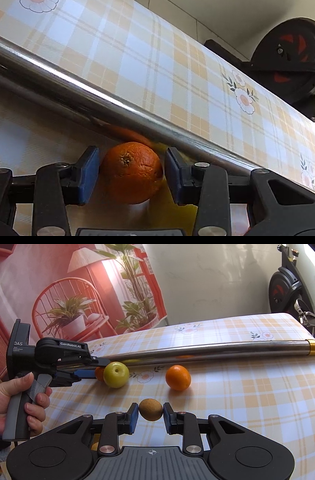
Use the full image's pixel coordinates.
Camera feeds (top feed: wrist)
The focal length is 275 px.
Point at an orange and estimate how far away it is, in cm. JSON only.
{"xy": [131, 172], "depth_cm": 14.7}
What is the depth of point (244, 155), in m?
0.272
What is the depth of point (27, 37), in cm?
19.2
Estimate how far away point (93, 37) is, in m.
0.232
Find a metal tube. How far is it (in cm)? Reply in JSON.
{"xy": [26, 53], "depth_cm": 15.2}
